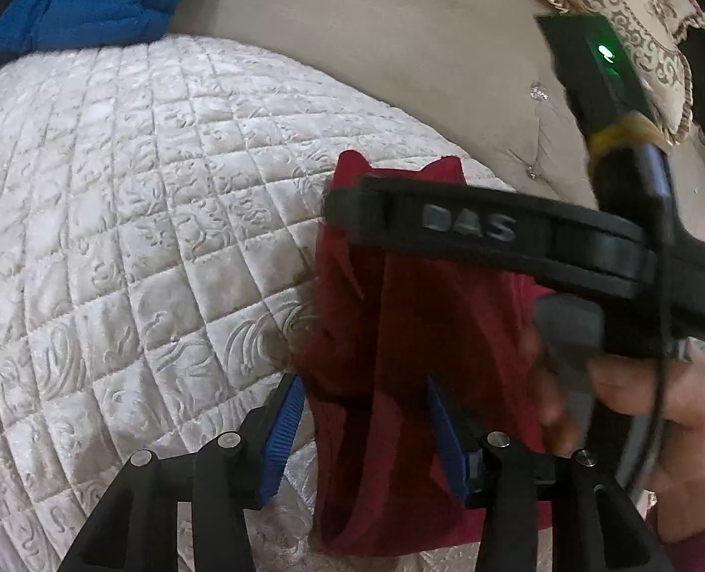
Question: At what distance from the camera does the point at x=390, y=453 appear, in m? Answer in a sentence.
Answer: From the viewpoint of this photo, the point at x=390, y=453 is 0.109 meters away.

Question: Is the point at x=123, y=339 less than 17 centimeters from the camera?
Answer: Yep.

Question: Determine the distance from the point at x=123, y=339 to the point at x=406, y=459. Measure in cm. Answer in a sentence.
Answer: As the crow flies, the point at x=123, y=339 to the point at x=406, y=459 is 13.1 centimeters.

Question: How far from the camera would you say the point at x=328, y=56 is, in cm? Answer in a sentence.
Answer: The point at x=328, y=56 sits 29.9 centimeters from the camera.

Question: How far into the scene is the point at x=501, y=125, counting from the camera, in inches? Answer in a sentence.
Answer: From the lens, the point at x=501, y=125 is about 12.3 inches away.

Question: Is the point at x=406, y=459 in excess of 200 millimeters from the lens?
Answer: Nope.

